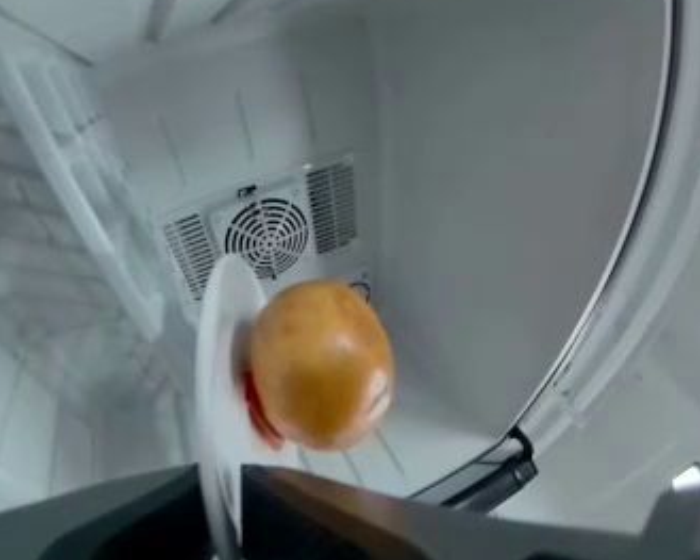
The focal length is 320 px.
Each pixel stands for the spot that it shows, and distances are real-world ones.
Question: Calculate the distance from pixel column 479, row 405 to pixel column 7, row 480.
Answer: Somewhere around 41.1 cm.

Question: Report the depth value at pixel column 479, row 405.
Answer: Pixel column 479, row 405 sits about 31.8 cm away.

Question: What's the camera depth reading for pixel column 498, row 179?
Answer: Close to 22.2 cm.

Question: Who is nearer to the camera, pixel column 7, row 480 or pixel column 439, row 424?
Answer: I'd say pixel column 7, row 480.

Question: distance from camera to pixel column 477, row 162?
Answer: Roughly 23.1 cm.

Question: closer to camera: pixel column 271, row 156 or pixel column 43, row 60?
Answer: I'd say pixel column 43, row 60.

